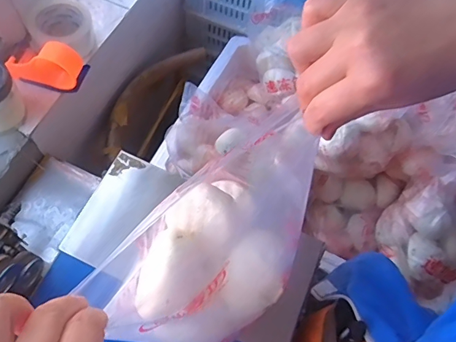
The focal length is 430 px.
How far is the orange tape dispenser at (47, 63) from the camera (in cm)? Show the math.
Edges: (11, 56), (84, 77)
True size ≈ 13.1 cm
Size in the image = √((84 - 11)² + (77 - 56)²) = 76 px
Distance = focal length · true size / size in the image = 430 · 13.1 / 76 = 74.1 cm
